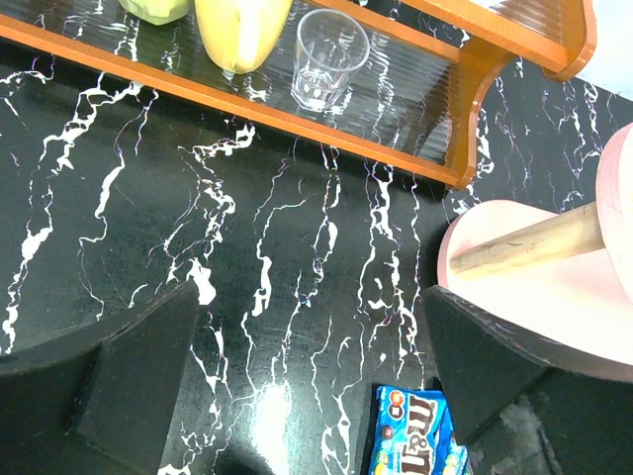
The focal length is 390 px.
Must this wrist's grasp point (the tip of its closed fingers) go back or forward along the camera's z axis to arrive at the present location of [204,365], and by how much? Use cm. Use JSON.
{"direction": "forward", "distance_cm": 15.1}

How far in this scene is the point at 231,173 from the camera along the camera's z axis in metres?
0.353

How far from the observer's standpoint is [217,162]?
351 mm

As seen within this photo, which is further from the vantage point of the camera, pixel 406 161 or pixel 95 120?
pixel 406 161

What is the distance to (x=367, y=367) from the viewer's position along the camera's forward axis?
0.342 m

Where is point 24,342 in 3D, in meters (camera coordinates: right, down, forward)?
(-0.206, 0.071, 0.268)

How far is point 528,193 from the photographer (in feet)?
1.533

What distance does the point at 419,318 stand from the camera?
14.63 inches

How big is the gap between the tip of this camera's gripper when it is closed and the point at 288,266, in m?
0.197

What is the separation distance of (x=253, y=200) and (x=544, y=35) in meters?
0.270

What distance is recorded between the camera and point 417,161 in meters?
0.397

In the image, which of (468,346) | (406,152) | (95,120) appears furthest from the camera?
(406,152)

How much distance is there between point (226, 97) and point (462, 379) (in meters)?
0.315

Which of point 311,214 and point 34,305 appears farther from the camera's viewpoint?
point 311,214

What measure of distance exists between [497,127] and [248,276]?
36.9 centimetres

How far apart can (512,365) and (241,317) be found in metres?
0.257

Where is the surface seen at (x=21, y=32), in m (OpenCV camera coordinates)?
(-0.234, -0.165, 0.302)

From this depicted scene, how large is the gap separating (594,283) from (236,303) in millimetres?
387

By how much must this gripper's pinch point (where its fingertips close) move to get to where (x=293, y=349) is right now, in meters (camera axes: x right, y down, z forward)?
(-0.019, 0.072, 0.176)

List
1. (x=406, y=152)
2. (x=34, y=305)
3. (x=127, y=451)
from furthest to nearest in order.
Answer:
1. (x=406, y=152)
2. (x=34, y=305)
3. (x=127, y=451)

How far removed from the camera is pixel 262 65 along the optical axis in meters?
0.391

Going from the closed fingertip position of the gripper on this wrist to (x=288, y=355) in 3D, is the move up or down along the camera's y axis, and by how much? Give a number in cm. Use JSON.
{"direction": "down", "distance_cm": 7.7}

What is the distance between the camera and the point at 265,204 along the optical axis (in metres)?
0.355

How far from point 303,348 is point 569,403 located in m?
0.272

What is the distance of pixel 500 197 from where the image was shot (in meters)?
0.451

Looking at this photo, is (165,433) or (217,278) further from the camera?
(217,278)

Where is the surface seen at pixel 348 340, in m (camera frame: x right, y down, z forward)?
(0.027, 0.089, 0.343)
